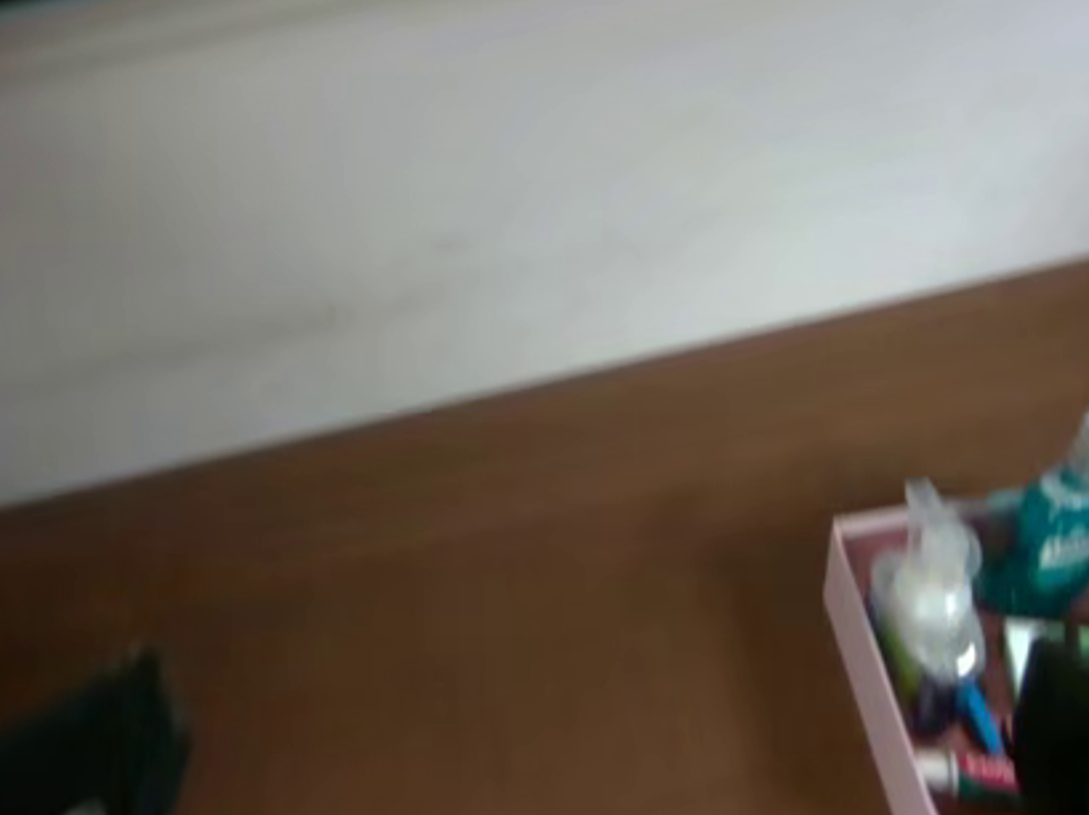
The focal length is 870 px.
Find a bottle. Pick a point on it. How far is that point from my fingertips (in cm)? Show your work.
Where the fingertips would meet: pixel (596, 688), depth ≈ 9.5 cm
Bottle: pixel (925, 576), depth ≈ 46.3 cm
Ahead = object depth - fingertip depth = 46.3 - 9.5 = 36.8 cm
Right of the fingertips ≈ 17.3 cm
Down from the fingertips ≈ 7.0 cm
Distance = √(ahead² + right² + down²) = √(36.8² + 17.3² + 7.0²) = 41.3 cm
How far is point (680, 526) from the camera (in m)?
0.67
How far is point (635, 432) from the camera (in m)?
0.74
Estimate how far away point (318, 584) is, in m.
0.68
